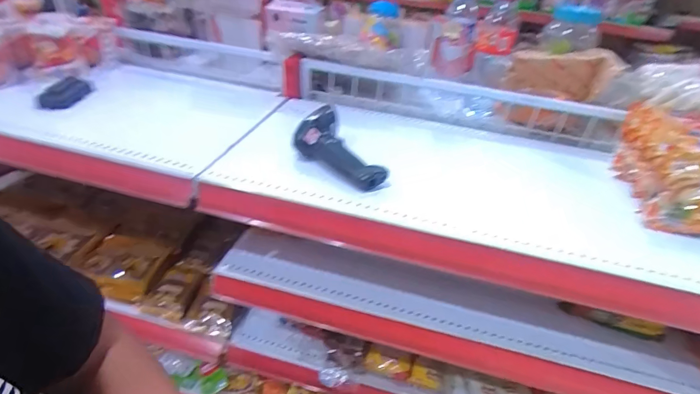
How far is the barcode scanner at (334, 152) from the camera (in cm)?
54.1
